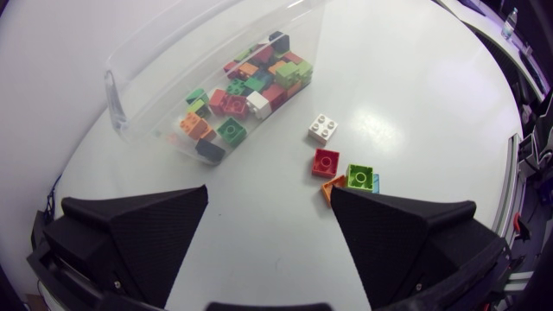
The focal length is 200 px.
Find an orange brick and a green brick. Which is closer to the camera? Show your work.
Orange brick: pixel (194, 125), depth ≈ 19.0 cm
Green brick: pixel (231, 130), depth ≈ 25.2 cm
Depths: 19.0 < 25.2
Closer: orange brick
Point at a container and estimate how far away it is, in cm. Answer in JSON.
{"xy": [206, 72], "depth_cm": 13.9}
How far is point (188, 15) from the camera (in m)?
0.238
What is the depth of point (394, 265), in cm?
4.7
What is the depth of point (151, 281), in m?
0.048
